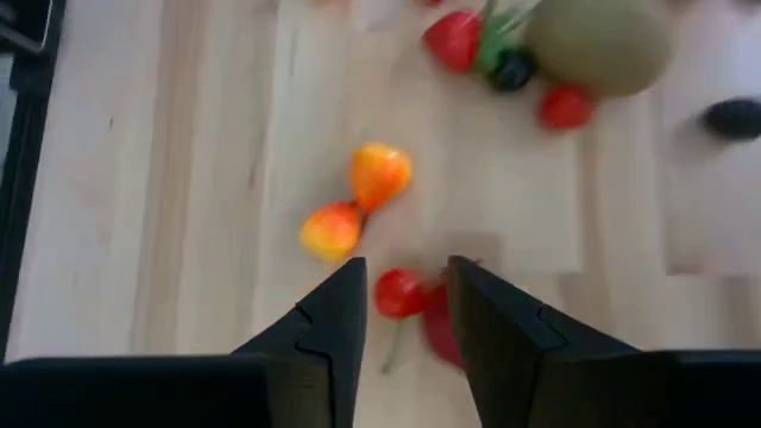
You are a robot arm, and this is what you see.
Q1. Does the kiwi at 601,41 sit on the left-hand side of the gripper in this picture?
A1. No

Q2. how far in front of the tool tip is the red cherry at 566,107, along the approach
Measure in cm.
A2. Roughly 11.6 centimetres

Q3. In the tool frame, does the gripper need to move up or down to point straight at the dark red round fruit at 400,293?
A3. Down

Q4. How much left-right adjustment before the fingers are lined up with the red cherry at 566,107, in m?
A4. Right: 0.089 metres

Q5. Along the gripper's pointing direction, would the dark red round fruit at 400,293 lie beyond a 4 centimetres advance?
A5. Yes

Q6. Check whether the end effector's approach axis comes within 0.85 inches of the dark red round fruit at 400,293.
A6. No

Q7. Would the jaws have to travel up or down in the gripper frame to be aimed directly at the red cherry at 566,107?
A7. Up

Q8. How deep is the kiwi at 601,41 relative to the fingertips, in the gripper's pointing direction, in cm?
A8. Roughly 10.8 centimetres

